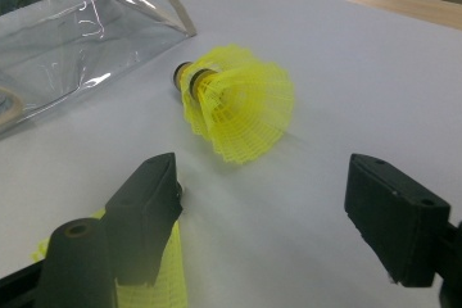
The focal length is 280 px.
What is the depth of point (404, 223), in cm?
7.2
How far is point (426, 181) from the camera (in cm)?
16.4
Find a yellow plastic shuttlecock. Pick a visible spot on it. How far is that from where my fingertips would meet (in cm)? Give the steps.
Where the fingertips would meet: at (258, 174), depth ≈ 11.2 cm
Yellow plastic shuttlecock: at (236, 89), depth ≈ 20.4 cm
Forward = object depth - fingertip depth = 20.4 - 11.2 = 9.2 cm
Right of the fingertips ≈ -0.9 cm
Down from the fingertips ≈ -5.6 cm
Total distance = √(forward² + right² + down²) = √(9.2² + (-0.9)² + (-5.6)²) = 10.8 cm
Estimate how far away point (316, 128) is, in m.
0.199
